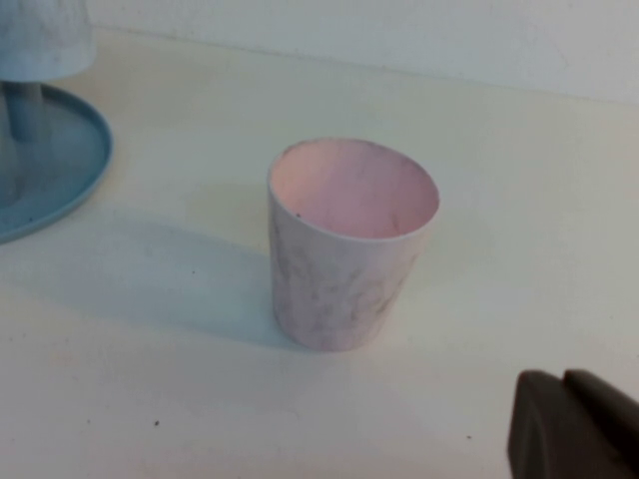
how wide would u say the pink speckled cup at (x=353, y=204) is
In cm, please.
=> 6.8
For this image, determine the depth of the pink speckled cup at (x=353, y=204). In cm, please.
=> 32.2
Tell me how long the pink speckled cup at (x=353, y=204) is, end to end. In cm, please.
=> 10.6
